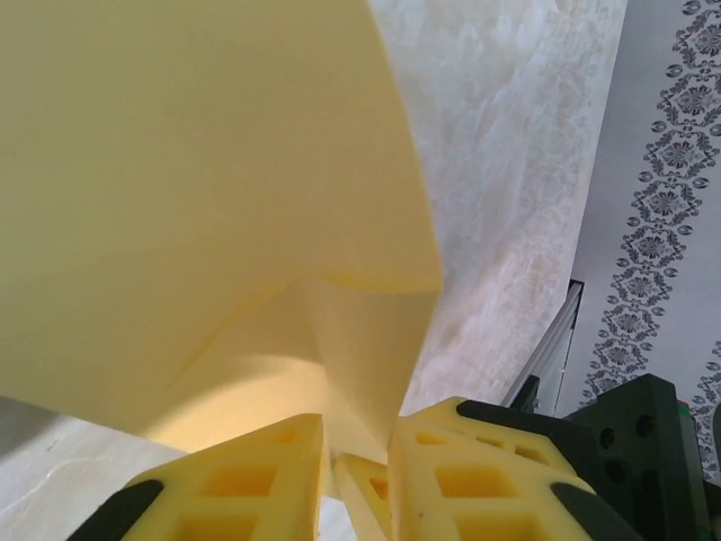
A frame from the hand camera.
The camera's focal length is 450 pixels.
pixel (499, 25) depth from viewpoint (centimeters): 20.5
pixel (506, 320)/pixel (457, 442) closer to camera: pixel (457, 442)
pixel (527, 45) observed depth (centimeters): 23.9
